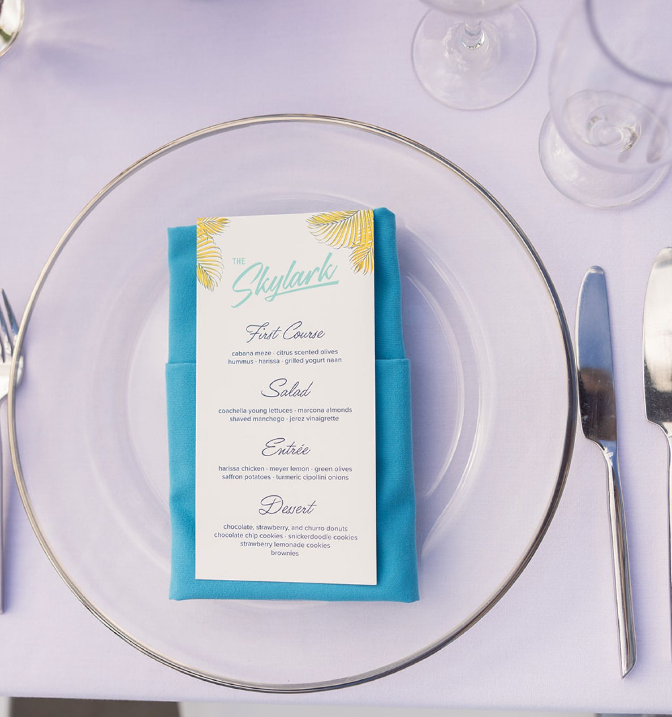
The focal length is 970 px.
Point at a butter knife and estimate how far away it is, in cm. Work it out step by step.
Position in the image: (605, 439)
Edges: (588, 272), (631, 668)
Apparent size = √((631 - 588)² + (668 - 272)²) = 398 px
Physical size ≈ 22.7 cm
Depth = focal length × physical size / apparent size = 970 × 22.7 / 398 = 55.3 cm
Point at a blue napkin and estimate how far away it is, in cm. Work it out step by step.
Position in the image: (386, 441)
Edges: (194, 226), (334, 598)
Apparent size = √((334 - 194)² + (598 - 226)²) = 397 px
Physical size ≈ 22.5 cm
Depth = focal length × physical size / apparent size = 970 × 22.5 / 397 = 55.0 cm
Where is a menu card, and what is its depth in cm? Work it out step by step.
Position in the image: (284, 399)
Edges: (284, 579), (287, 215)
Apparent size = √((287 - 284)² + (579 - 215)²) = 364 px
Physical size ≈ 20.7 cm
Depth = focal length × physical size / apparent size = 970 × 20.7 / 364 = 55.2 cm
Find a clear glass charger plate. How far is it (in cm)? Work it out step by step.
Position in the image: (452, 365)
Edges: (14, 451), (568, 347)
Apparent size = √((568 - 14)² + (451 - 347)²) = 564 px
Physical size ≈ 32.7 cm
Depth = focal length × physical size / apparent size = 970 × 32.7 / 564 = 56.2 cm
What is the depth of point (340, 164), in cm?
56.9
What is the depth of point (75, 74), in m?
0.61
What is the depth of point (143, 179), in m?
0.58
